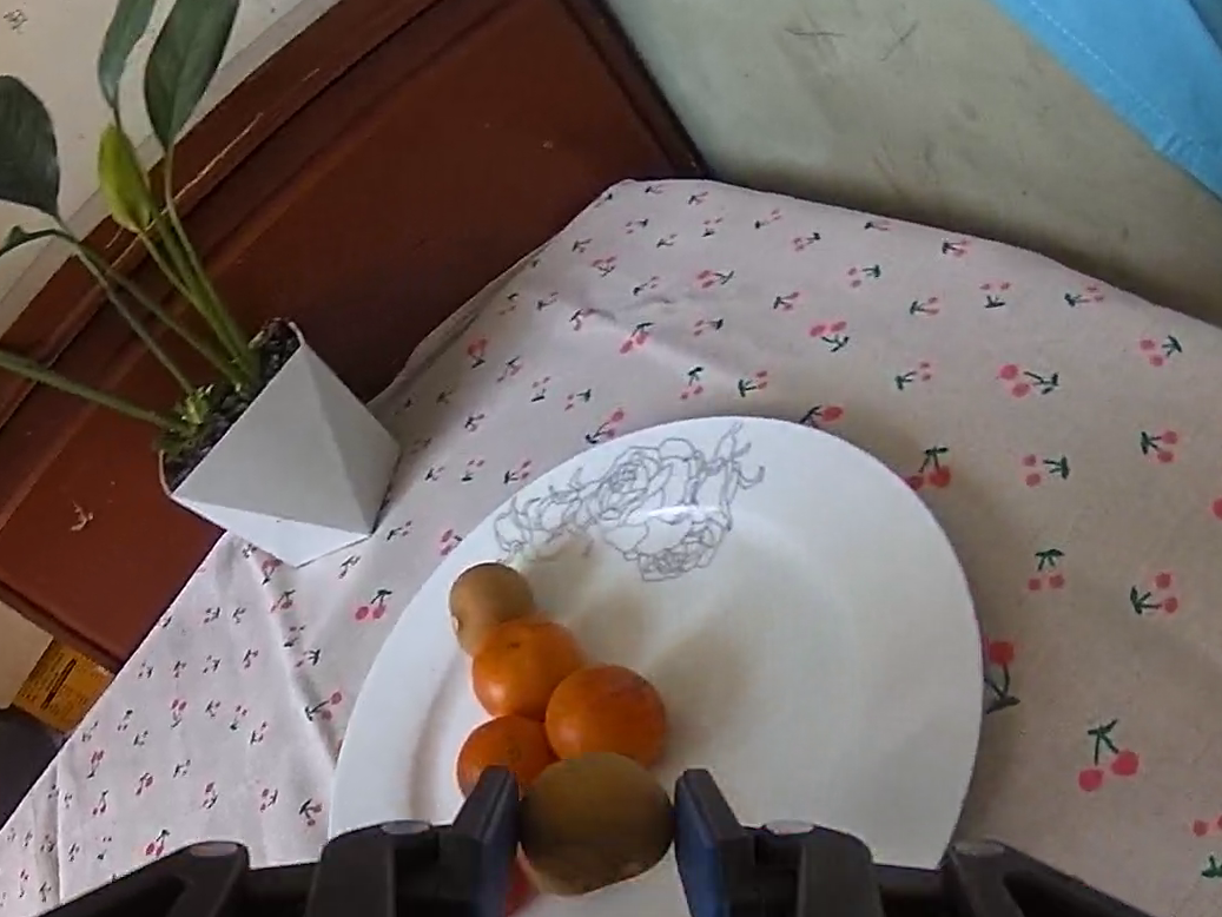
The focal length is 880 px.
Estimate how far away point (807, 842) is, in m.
0.10
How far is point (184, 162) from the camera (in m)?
0.33
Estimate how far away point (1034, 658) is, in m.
0.19
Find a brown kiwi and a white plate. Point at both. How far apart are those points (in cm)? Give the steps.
Brown kiwi: at (592, 819), depth ≈ 13.3 cm
White plate: at (788, 595), depth ≈ 23.3 cm
Gap across the image ≈ 6.3 cm
Depth gap = 23.3 - 13.3 = 10.0 cm
Straight-line distance = sqrt(gap across the image^2 + depth gap^2) = sqrt(6.3^2 + 10.0^2) = 11.8 cm
